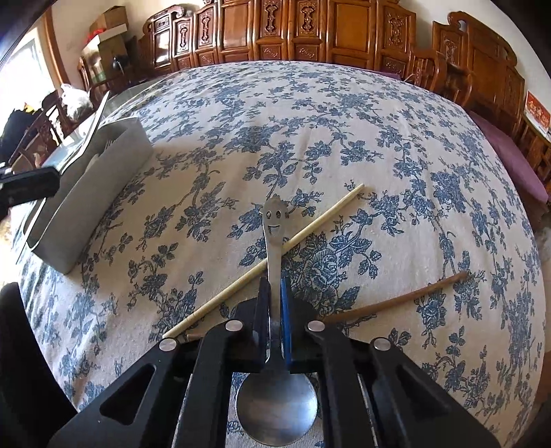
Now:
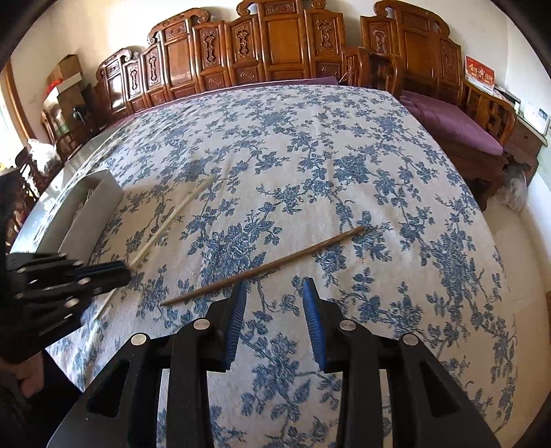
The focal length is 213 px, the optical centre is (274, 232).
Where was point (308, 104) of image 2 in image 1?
[388, 96]
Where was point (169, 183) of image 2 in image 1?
[218, 149]
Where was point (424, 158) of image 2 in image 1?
[505, 197]
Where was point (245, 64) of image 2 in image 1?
[306, 41]
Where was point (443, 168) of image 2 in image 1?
[519, 213]
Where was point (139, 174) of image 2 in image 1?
[177, 131]
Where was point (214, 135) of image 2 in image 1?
[280, 102]
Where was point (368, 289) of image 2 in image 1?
[459, 352]
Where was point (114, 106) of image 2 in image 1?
[158, 61]
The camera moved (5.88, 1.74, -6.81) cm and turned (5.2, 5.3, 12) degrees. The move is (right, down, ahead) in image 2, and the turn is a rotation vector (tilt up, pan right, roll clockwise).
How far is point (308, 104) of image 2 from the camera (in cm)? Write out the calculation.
In image 1: (388, 96)
Lens distortion: too large to triangulate
Depth ≈ 41.8 cm
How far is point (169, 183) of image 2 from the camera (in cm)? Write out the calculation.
In image 1: (218, 149)
Lens distortion: too large to triangulate
Depth ≈ 28.7 cm
